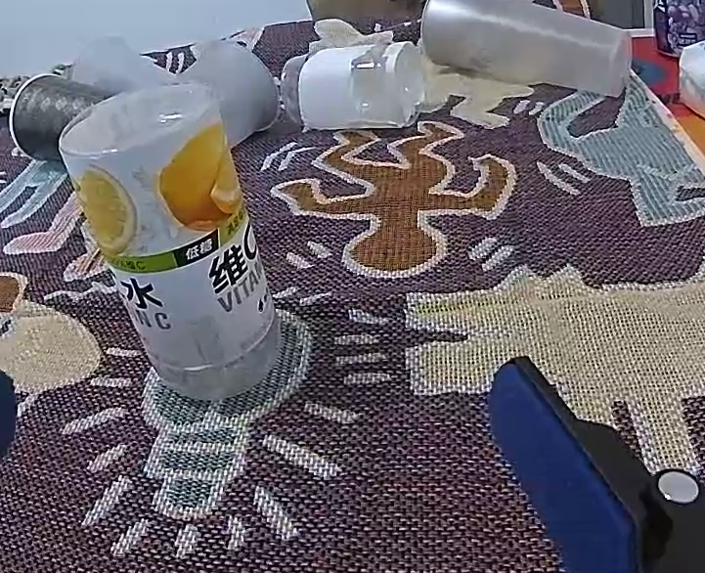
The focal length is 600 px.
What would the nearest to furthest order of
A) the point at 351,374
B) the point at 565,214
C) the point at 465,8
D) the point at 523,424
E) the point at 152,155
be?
1. the point at 523,424
2. the point at 152,155
3. the point at 351,374
4. the point at 565,214
5. the point at 465,8

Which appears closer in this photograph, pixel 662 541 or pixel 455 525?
pixel 662 541

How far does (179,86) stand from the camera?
222 mm

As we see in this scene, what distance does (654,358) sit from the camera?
0.796 feet

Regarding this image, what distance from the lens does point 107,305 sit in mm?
326

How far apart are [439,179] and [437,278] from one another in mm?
103

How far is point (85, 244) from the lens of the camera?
389 mm

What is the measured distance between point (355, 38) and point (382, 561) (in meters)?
0.57

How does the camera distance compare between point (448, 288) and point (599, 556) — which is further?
point (448, 288)

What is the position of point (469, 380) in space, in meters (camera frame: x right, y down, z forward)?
(0.051, 0.041, 0.256)

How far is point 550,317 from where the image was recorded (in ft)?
0.90

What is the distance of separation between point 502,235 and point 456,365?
0.10 m

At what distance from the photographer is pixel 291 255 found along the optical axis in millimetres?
352

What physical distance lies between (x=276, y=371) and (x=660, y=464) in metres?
0.17

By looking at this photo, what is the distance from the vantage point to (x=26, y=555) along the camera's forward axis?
20.2 cm

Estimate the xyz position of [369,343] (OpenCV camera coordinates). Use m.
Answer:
(0.008, 0.027, 0.284)

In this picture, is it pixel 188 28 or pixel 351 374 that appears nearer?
pixel 351 374

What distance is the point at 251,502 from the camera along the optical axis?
22.2 centimetres

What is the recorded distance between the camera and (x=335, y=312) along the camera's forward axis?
30.3cm

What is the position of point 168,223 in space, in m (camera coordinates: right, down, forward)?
(-0.064, -0.021, 0.203)

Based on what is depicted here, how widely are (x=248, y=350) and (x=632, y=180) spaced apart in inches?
10.33

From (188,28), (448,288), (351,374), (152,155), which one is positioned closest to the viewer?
(152,155)

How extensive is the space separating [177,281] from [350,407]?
3.61 inches
